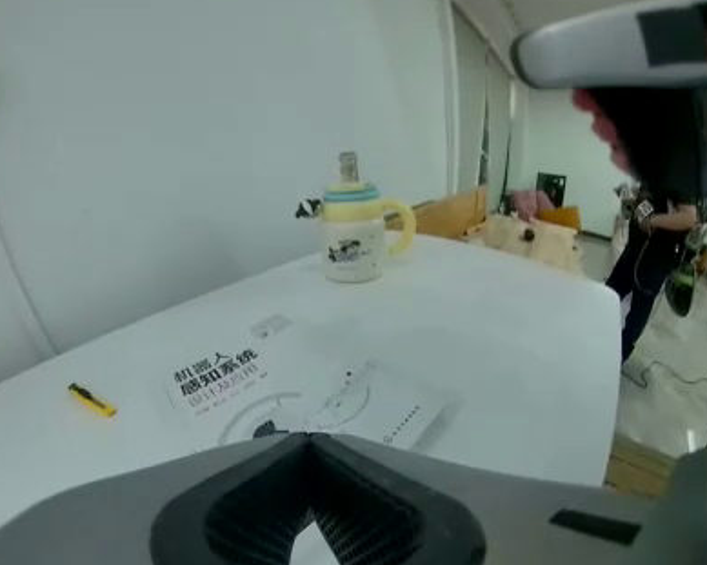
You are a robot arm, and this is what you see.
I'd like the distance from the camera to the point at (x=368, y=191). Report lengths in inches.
The camera is separated from the point at (x=368, y=191) by 18.3 in.
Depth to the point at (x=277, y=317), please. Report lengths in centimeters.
The point at (x=277, y=317) lies at roughly 42.4 cm from the camera.
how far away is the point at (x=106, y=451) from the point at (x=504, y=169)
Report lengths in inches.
The point at (x=504, y=169) and the point at (x=106, y=451) sit about 190.9 in from each other.
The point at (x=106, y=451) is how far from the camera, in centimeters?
Measured from the camera, the point at (x=106, y=451) is 18.4 cm away.
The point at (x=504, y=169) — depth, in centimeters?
Looking through the camera, the point at (x=504, y=169) is about 387.7 cm away.
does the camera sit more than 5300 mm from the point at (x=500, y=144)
no
